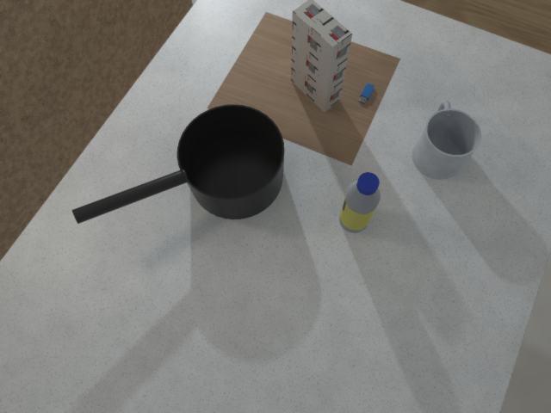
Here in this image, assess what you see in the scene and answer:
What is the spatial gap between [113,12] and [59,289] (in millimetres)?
641

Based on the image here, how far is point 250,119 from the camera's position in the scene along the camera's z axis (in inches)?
30.88

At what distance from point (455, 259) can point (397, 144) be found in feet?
0.74

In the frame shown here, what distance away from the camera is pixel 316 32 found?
707 millimetres

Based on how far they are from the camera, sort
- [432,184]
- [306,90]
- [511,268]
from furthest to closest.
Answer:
[306,90] > [432,184] > [511,268]

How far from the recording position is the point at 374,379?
68.7 cm

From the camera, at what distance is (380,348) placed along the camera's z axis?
0.70 m

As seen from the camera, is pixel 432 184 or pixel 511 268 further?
pixel 432 184

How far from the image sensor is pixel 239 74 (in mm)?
896

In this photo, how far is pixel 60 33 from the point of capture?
924 mm

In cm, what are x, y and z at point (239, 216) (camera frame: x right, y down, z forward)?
(-6.0, 1.7, 77.1)

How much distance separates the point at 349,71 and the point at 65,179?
1.850 ft

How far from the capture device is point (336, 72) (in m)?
0.77

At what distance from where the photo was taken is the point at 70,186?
2.672ft

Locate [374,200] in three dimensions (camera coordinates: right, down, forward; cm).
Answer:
(14.2, -0.9, 66.5)

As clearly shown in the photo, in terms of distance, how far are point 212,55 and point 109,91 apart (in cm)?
37.0

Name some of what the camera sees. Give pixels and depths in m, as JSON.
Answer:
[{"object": "box", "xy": [318, 54], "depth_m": 0.743}, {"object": "pot", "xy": [217, 166], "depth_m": 0.819}]

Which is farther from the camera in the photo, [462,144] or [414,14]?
[414,14]
